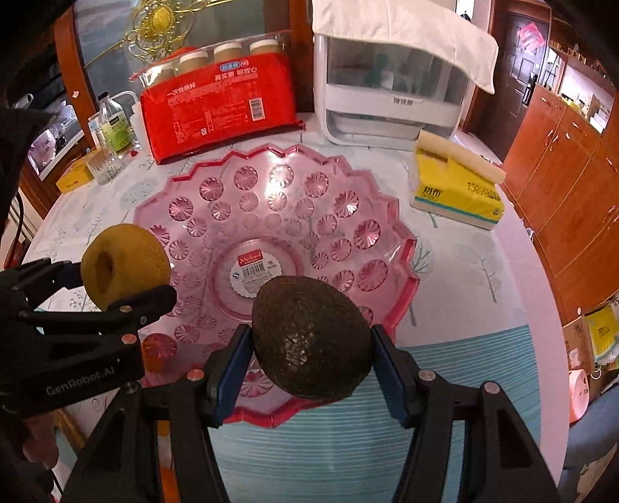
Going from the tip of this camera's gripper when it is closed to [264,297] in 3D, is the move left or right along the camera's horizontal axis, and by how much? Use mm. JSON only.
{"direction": "left", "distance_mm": 24}

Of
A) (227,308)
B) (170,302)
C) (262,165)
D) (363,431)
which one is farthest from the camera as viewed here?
(262,165)

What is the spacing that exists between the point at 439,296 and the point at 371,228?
10.6 centimetres

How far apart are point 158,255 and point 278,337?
10.0 cm

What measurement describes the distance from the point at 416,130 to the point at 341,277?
324 mm

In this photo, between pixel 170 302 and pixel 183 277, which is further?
pixel 183 277

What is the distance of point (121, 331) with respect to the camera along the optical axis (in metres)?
0.078

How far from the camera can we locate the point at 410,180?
0.308m

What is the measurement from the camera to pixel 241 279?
232mm

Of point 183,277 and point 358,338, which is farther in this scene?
point 183,277

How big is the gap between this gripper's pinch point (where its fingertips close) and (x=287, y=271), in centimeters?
11.5

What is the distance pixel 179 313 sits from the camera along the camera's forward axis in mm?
192

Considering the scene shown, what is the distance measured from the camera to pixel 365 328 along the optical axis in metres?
0.101

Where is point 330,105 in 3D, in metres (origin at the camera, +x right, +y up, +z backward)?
(0.031, 0.242, -0.296)

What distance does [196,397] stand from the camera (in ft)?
0.206

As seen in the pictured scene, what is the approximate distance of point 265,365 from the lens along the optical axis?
3.83 inches

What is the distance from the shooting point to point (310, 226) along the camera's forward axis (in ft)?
0.831

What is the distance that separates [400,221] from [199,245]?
208 millimetres

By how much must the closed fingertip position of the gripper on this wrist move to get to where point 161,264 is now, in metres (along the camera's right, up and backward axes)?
(-0.097, 0.038, -0.002)

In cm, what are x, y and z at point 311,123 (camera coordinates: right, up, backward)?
(0.3, 29.6, -42.6)

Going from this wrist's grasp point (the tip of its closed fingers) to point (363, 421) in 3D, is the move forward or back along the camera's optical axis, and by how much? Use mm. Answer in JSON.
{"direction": "forward", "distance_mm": 34}

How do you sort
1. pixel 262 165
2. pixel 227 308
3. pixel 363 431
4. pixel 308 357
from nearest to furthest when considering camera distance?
pixel 308 357, pixel 363 431, pixel 227 308, pixel 262 165

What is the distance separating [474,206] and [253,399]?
1.053ft

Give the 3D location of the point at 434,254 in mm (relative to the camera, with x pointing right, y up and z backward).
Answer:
(146, 14, -251)

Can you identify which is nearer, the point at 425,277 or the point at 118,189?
the point at 425,277

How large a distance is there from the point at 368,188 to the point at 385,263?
0.268 ft

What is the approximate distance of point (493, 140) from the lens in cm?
184.4
